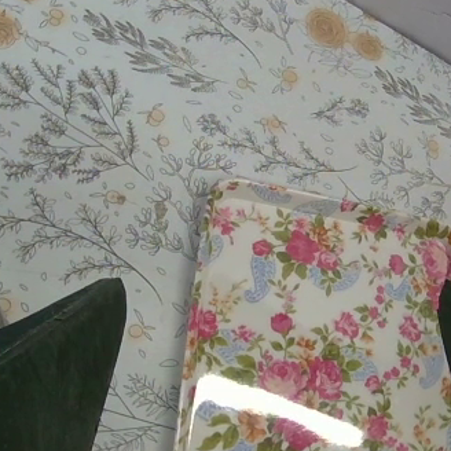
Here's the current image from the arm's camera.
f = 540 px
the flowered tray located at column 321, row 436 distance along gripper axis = 0.041 metres
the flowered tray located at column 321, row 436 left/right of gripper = right
